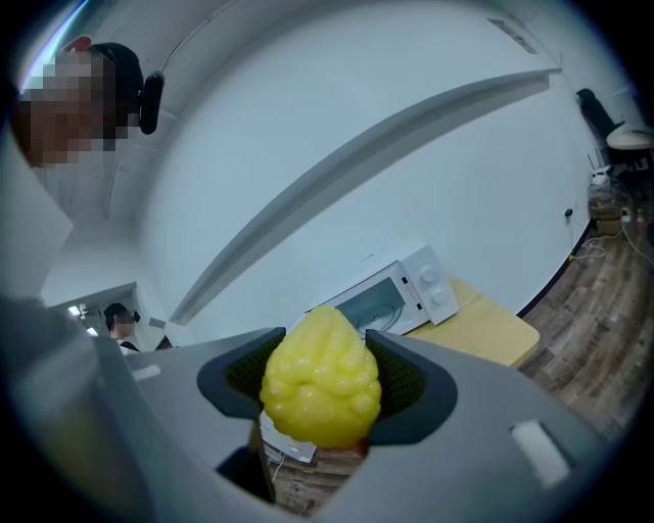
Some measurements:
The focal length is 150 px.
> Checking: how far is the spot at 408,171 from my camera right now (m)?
0.69
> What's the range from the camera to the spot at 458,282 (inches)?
20
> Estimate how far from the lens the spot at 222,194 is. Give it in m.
0.81
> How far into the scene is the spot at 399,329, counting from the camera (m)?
0.47
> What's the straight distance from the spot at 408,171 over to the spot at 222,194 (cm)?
108
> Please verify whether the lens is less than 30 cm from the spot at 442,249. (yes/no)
no
